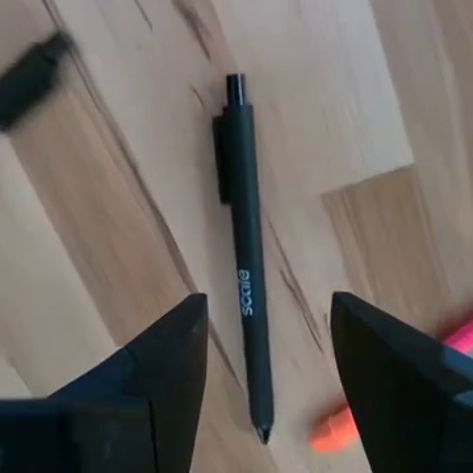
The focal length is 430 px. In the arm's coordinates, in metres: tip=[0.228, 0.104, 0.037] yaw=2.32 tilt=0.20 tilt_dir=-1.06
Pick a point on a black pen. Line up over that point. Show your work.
Black pen: at (245, 256)
Going straight down, the gripper lands at: (289, 249)
Offset right in the image ~ -0.015 m
Offset up in the image ~ -0.001 m
Image right, in the arm's axes = (cos(yaw), sin(yaw)) = (cos(2.32), sin(2.32)) = (-0.681, 0.732)
Image up, in the arm's axes = (-sin(yaw), cos(yaw)) = (-0.732, -0.681)
Move = offset right * image right + offset up * image up = -0.015 * (-0.681, 0.732) + (-0.001) * (-0.732, -0.681) = (0.011, -0.010) m
Target = tip + move = (0.228, 0.104) + (0.011, -0.010) = (0.239, 0.094) m
Distance to move = sqrt(0.011**2 + (-0.010)**2) = 0.015 m
Lined up before moving (within 0.02 m)? 0.015 < 0.02, so yes
